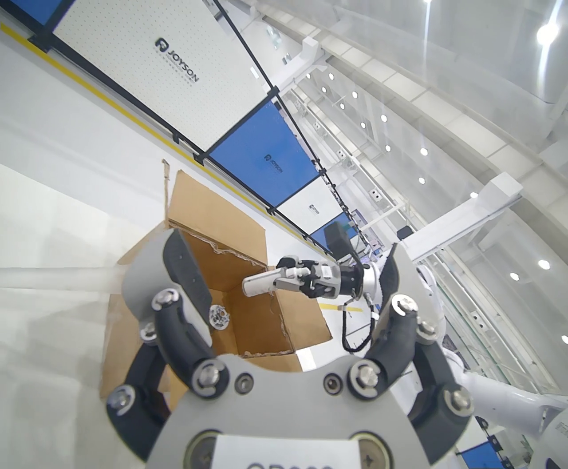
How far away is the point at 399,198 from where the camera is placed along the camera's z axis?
5.970 m

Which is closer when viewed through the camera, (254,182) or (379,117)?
(254,182)

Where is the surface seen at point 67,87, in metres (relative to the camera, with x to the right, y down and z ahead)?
(-1.607, -1.077, 1.386)

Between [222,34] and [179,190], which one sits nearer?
[179,190]

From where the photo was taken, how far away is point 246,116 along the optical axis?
7.460ft

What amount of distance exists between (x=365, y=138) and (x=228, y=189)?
17.715 ft

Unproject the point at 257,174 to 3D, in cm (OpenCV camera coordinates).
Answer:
(-39.8, -81.6, 283.5)

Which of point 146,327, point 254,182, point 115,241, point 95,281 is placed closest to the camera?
point 146,327

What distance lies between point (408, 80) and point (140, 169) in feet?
18.401

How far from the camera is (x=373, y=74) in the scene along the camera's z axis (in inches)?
190.51

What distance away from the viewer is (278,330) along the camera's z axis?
1.685ft

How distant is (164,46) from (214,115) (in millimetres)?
679

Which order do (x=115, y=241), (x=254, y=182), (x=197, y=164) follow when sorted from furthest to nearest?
(x=254, y=182), (x=197, y=164), (x=115, y=241)

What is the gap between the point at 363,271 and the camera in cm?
38.1

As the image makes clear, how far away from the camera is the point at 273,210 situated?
11.109ft

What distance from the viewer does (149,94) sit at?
1841 millimetres

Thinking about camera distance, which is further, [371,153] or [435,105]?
[371,153]

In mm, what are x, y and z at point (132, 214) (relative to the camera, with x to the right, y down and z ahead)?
(-985, -132, 1312)

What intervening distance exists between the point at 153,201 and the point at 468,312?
23.580 feet

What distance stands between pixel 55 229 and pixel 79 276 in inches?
3.83

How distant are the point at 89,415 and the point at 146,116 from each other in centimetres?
260.2

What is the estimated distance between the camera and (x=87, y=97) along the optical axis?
1.509m

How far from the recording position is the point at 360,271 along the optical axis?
38.0 centimetres
